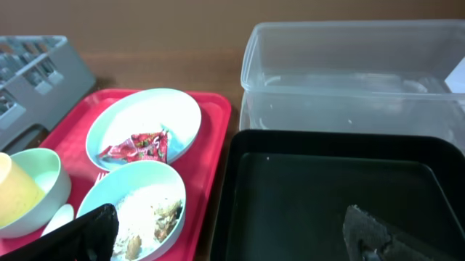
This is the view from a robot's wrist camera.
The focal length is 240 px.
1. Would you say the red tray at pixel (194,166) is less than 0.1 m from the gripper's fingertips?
Nope
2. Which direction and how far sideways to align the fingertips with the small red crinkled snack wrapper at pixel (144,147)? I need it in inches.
To line the gripper up with the small red crinkled snack wrapper at pixel (144,147), it needs to move 4.8 in to the left.
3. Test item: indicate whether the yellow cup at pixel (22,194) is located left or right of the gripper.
The yellow cup at pixel (22,194) lies to the gripper's left.
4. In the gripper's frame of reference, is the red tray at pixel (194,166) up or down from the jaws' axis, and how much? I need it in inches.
The TCP, moving up or down in the tool frame to center on the red tray at pixel (194,166), needs to go 4.6 in down.
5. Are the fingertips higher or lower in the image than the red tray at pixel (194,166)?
The fingertips are lower in the image.
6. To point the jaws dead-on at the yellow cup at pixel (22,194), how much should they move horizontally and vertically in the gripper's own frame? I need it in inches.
To line the gripper up with the yellow cup at pixel (22,194) in its own frame, it should move 9.2 in to the left and 4.1 in down.
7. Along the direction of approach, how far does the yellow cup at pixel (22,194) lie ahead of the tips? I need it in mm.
For the fingertips to be even with the yellow cup at pixel (22,194), the arm must advance 135 mm.
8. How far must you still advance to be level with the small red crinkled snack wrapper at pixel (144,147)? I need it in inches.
Moving straight along its axis, the tool tip reaches the level of the small red crinkled snack wrapper at pixel (144,147) after 8.5 in.
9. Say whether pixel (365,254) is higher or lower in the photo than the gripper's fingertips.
In the photo, pixel (365,254) appears lower than the gripper's fingertips.
